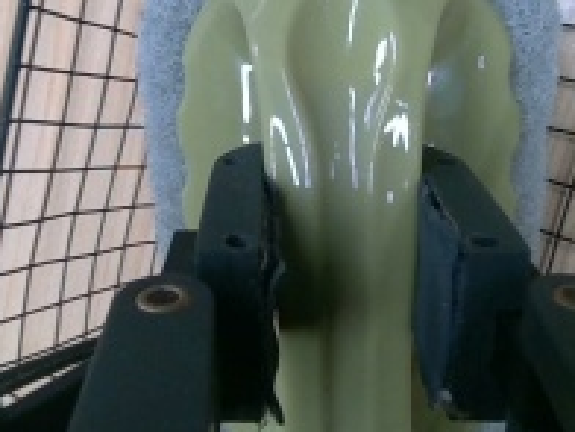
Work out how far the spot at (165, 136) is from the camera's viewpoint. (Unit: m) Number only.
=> 0.113
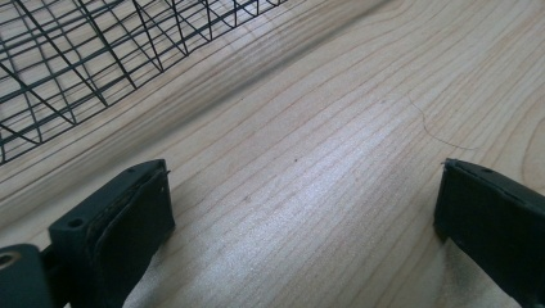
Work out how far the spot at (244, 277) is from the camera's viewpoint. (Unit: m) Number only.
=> 0.090
